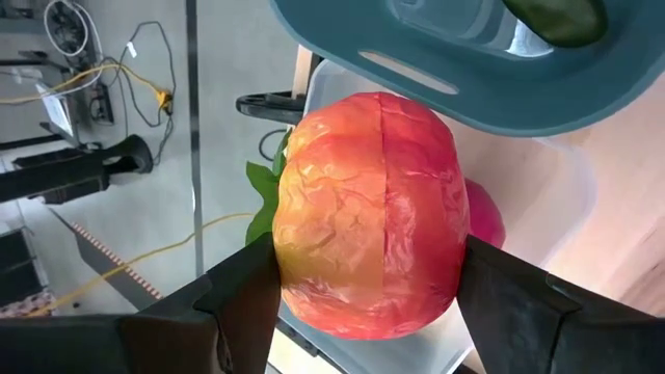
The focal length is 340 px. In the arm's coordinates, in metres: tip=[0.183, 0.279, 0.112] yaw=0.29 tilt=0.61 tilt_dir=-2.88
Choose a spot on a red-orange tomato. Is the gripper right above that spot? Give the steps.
Red-orange tomato: pixel (370, 226)
Going straight down, the gripper lands at: (367, 249)
Error right in the image ≈ 0.012 m
Error up in the image ≈ 0.018 m
Image right, in the arm's axes = (cos(yaw), sin(yaw)) = (cos(0.29), sin(0.29)) = (0.958, 0.286)
Image up, in the arm's axes = (-sin(yaw), cos(yaw)) = (-0.286, 0.958)
Move = error right × image right + error up × image up = 0.012 × (0.958, 0.286) + 0.018 × (-0.286, 0.958) = (0.006, 0.021) m
New position = tip + move = (0.183, 0.279) + (0.006, 0.021) = (0.189, 0.300) m
Distance to move = √(0.006² + 0.021²) = 0.022 m
Lined up (within 0.02 m)? 0.022 ≥ 0.02, so no
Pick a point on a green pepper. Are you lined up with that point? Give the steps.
Green pepper: pixel (566, 21)
Going straight down, the gripper lands at: (367, 249)
Error right in the image ≈ 0.038 m
Error up in the image ≈ 0.073 m
Image right, in the arm's axes = (cos(yaw), sin(yaw)) = (cos(0.29), sin(0.29)) = (0.958, 0.286)
Image up, in the arm's axes = (-sin(yaw), cos(yaw)) = (-0.286, 0.958)
Move = error right × image right + error up × image up = 0.038 × (0.958, 0.286) + 0.073 × (-0.286, 0.958) = (0.016, 0.081) m
New position = tip + move = (0.183, 0.279) + (0.016, 0.081) = (0.199, 0.360) m
Distance to move = √(0.016² + 0.081²) = 0.083 m
Lined up (within 0.02 m)? 0.083 ≥ 0.02, so no
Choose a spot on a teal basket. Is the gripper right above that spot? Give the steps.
Teal basket: pixel (449, 51)
Going straight down, the gripper lands at: (367, 249)
Error right in the image ≈ -0.011 m, after correcting for the viewing angle (in raw pixels, the point is right of the landing spot)
Error up in the image ≈ 0.065 m
Image right, in the arm's axes = (cos(yaw), sin(yaw)) = (cos(0.29), sin(0.29)) = (0.958, 0.286)
Image up, in the arm's axes = (-sin(yaw), cos(yaw)) = (-0.286, 0.958)
Move = error right × image right + error up × image up = -0.011 × (0.958, 0.286) + 0.065 × (-0.286, 0.958) = (-0.029, 0.059) m
New position = tip + move = (0.183, 0.279) + (-0.029, 0.059) = (0.154, 0.338) m
Distance to move = √((-0.029)² + 0.059²) = 0.066 m
Lined up (within 0.02 m)? 0.066 ≥ 0.02, so no
